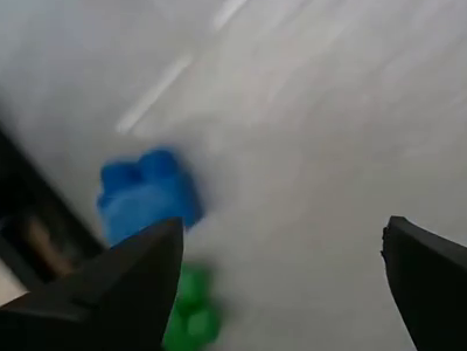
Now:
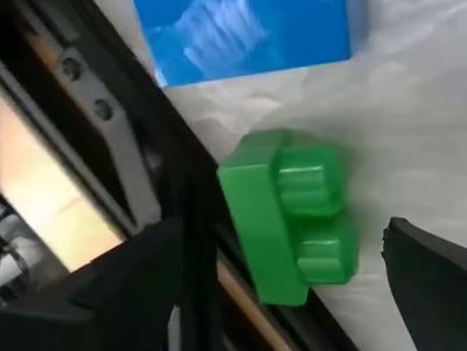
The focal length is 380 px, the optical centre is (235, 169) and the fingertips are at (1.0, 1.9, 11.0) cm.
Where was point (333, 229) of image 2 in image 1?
[202, 312]
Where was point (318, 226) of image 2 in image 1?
[194, 310]
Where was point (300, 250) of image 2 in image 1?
[187, 326]
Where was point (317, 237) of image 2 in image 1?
[194, 317]
